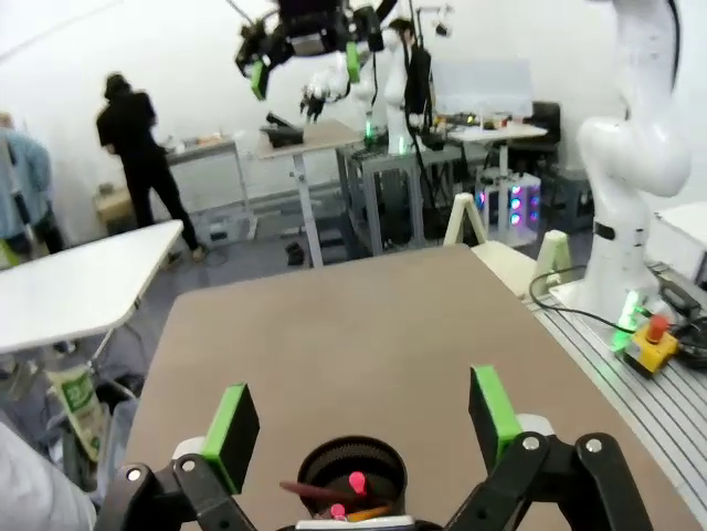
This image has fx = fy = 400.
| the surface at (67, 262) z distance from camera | 105 centimeters |
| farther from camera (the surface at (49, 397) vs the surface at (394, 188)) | The surface at (394, 188) |
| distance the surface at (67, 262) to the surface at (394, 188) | 213 centimeters |
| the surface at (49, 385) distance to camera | 186 centimeters |
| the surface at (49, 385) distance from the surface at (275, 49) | 250 centimeters |
